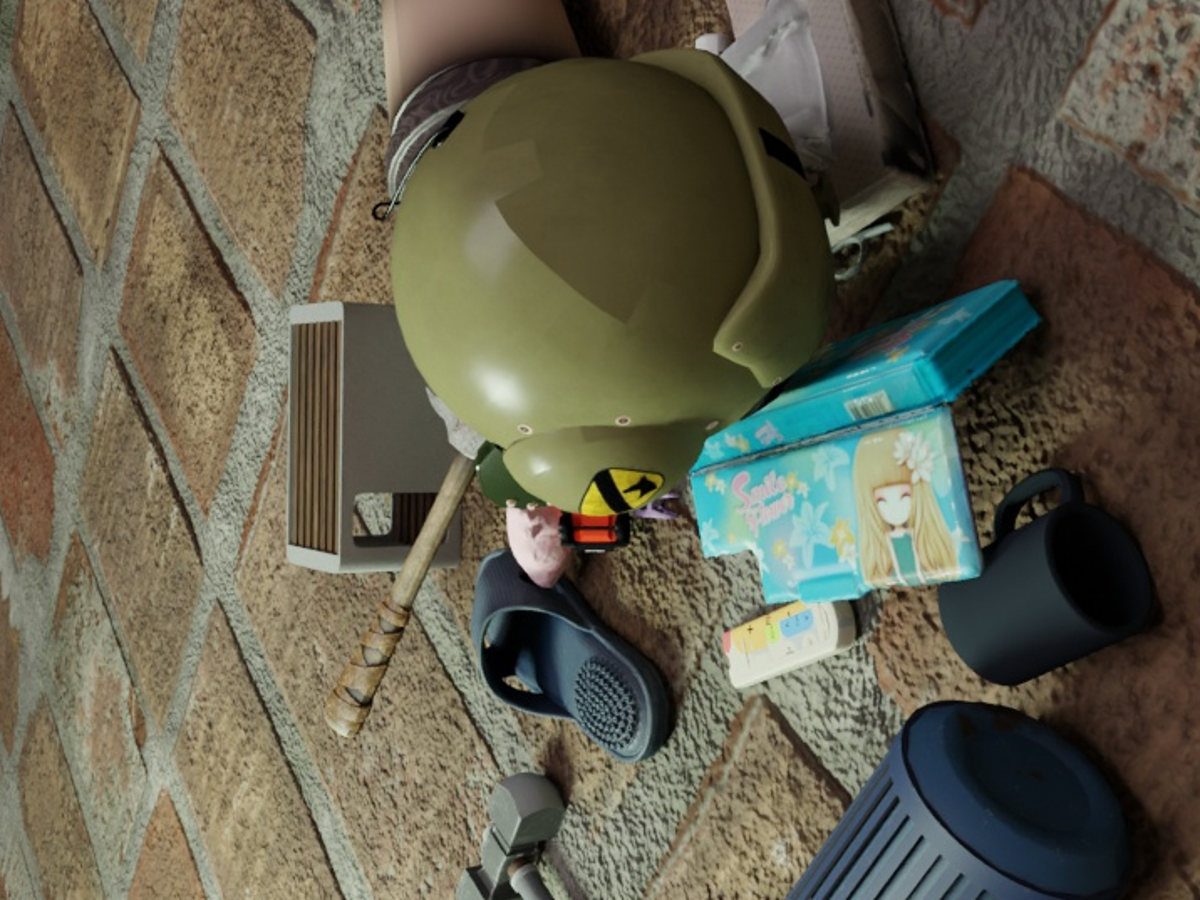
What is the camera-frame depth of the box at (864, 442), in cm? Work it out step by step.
Edges: (704, 555), (1021, 287)
Physical size across the view ≈ 23.2 cm
Apparent size = √((1021 − 704)² + (555 − 287)²) = 415 px
Focal length ≈ 1540 px
Distance = focal length × physical size ÷ apparent size = 1540 × 23.2 ÷ 415 = 86.1 cm
